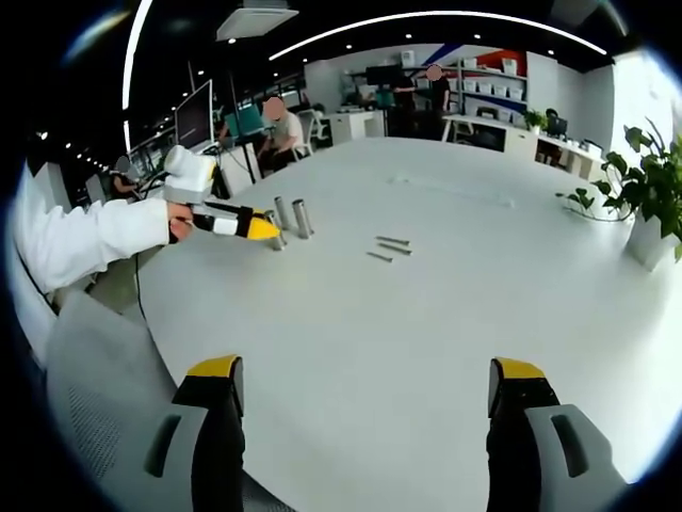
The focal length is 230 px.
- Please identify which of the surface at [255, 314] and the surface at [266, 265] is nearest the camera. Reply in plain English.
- Closer: the surface at [255, 314]
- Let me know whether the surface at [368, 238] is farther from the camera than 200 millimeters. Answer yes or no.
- yes
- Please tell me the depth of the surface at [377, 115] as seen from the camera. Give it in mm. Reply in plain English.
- Depth: 3410 millimeters.
